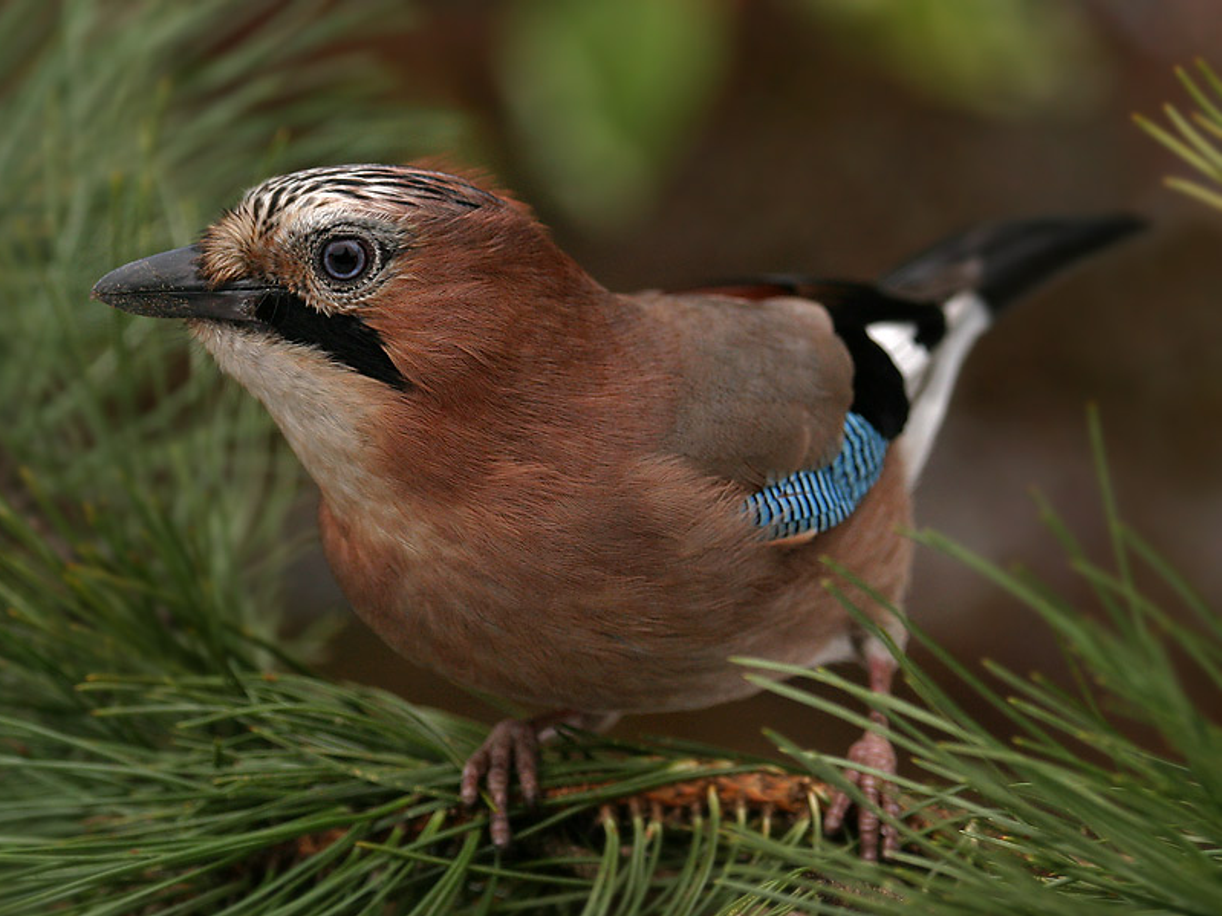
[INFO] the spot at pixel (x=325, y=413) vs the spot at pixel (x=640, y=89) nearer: the spot at pixel (x=325, y=413)
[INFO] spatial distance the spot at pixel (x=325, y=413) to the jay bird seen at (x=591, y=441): 5.8 centimetres
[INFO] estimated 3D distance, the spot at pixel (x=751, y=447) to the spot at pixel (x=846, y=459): 4.1 centimetres
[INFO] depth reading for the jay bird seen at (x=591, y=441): 44.7 centimetres
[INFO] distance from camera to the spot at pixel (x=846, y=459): 50.8 centimetres
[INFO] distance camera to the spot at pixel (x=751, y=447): 47.7 centimetres
